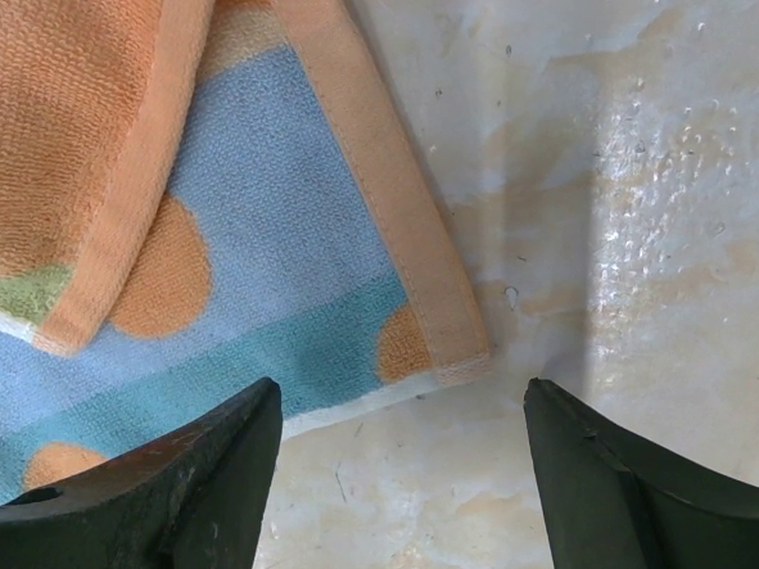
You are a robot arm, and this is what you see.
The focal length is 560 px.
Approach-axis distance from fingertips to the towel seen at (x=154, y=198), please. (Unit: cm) 3.0 cm
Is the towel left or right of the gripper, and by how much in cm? 6.3 cm left
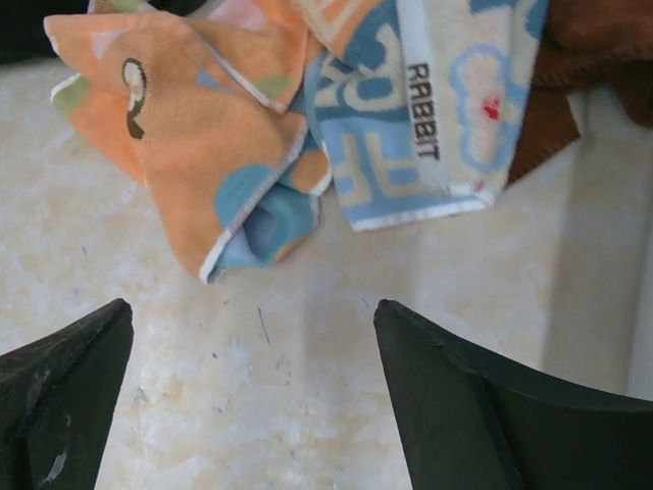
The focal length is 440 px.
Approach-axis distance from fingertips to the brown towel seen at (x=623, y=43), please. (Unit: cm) 11.1 cm
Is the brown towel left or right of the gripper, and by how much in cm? 16.0 cm right
